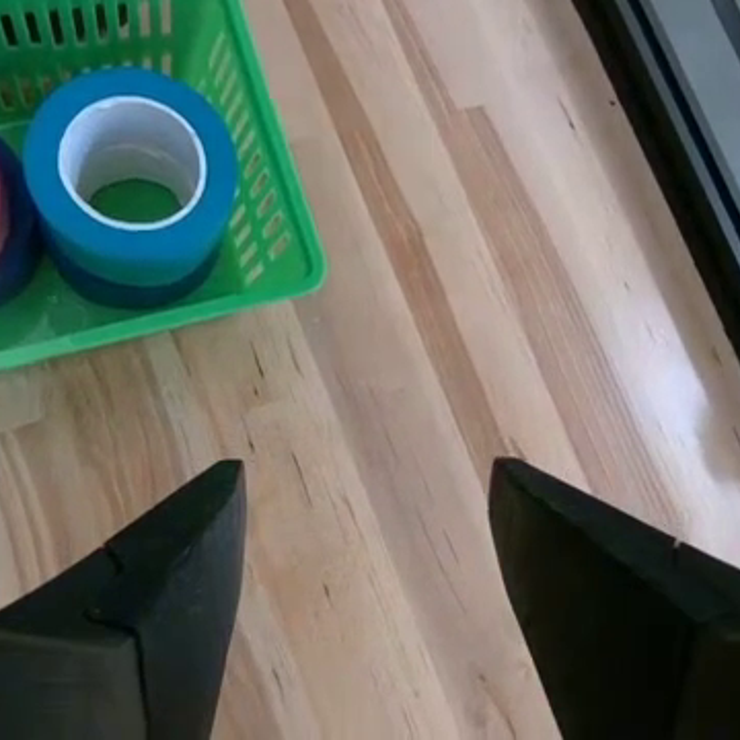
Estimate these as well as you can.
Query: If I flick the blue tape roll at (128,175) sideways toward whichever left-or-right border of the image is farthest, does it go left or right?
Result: right
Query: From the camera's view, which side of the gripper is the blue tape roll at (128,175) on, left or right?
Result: left
